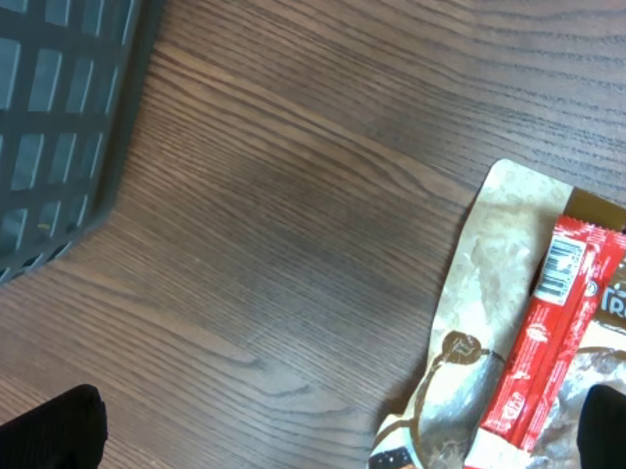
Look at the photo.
With x growing to the right, is centre_x minus the red stick pack at (555,334)'s x greater than zero?
no
Is a rightward sweep from the image centre the one that risks meeting the red stick pack at (555,334)?
yes
To slide the snack bag at (514,279) to the horizontal centre of the photo, which way should it move, right or left?
left
